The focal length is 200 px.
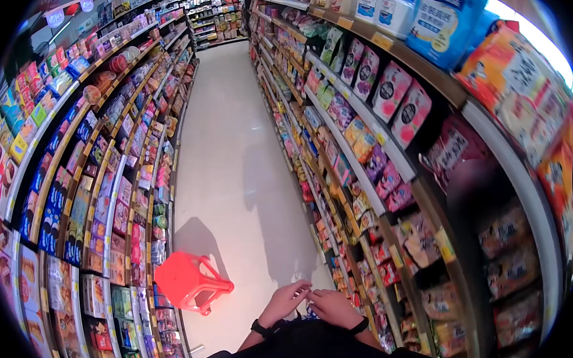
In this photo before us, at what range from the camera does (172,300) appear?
0.903 metres

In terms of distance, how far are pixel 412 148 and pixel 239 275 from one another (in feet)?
4.875

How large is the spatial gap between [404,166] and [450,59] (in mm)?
328

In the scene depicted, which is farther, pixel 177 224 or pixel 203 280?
pixel 177 224

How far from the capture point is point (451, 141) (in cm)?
38.7

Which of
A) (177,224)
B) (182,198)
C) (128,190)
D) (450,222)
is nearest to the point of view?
(450,222)

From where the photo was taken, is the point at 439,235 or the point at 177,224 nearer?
the point at 439,235

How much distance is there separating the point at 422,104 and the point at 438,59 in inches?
5.85

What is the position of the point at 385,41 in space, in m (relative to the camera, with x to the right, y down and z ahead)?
(0.275, -0.384, 0.402)

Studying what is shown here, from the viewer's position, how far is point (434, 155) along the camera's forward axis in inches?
18.02

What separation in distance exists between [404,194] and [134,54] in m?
2.323

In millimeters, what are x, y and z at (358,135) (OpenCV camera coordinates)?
(291, -177, 758)

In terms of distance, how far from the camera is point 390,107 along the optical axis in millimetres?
545

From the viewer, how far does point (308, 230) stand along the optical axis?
162.3cm

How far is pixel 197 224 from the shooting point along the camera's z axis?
5.726 ft

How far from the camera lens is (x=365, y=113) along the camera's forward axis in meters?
0.631

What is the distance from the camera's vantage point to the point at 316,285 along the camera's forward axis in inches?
52.94

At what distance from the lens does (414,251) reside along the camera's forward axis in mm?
531

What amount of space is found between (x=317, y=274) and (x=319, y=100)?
126.7cm

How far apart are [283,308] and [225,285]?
46.58 inches

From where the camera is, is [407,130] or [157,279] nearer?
[407,130]

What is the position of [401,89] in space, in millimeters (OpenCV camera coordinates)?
(354, -276, 488)

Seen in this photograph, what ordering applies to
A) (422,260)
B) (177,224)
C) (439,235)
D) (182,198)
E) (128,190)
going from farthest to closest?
(182,198), (177,224), (128,190), (422,260), (439,235)
